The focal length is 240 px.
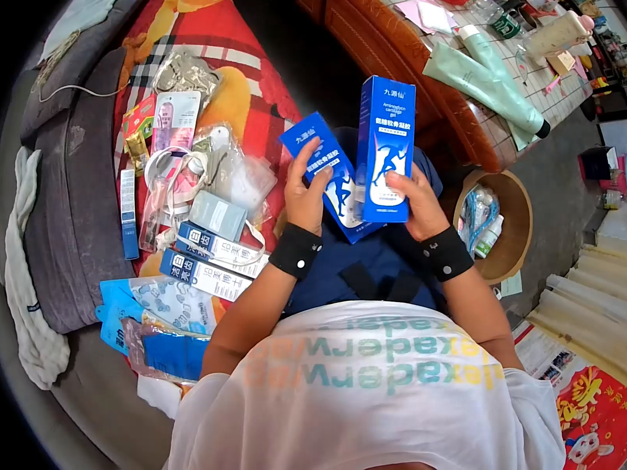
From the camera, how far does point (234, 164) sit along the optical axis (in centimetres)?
39.8

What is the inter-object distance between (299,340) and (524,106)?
50.0cm

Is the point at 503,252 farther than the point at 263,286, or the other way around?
the point at 503,252

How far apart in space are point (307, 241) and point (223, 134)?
261 mm

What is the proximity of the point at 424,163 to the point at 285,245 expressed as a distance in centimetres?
28.0

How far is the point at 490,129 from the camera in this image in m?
0.317

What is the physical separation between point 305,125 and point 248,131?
16.4cm

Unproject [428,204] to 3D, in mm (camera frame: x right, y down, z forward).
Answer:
(140, -38, 269)

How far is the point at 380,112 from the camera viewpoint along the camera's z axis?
25.3 cm

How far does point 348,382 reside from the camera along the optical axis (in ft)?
0.532

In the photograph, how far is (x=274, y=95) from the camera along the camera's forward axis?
1.328 ft

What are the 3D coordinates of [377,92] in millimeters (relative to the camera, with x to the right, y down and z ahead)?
(71, -173, 246)

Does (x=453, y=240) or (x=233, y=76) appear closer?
(x=453, y=240)

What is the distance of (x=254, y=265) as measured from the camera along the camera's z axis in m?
0.407

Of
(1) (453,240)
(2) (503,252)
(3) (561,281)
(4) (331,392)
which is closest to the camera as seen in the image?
(4) (331,392)

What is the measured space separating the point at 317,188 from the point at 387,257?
155mm

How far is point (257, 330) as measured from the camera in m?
0.289

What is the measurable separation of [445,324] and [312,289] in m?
0.198

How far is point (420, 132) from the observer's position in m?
0.517

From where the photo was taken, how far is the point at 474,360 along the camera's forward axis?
0.501ft

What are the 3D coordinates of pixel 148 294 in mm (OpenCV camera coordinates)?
(-339, 116, 394)

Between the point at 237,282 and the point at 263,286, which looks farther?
the point at 237,282

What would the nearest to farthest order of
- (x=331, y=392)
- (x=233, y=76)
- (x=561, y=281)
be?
(x=331, y=392)
(x=233, y=76)
(x=561, y=281)
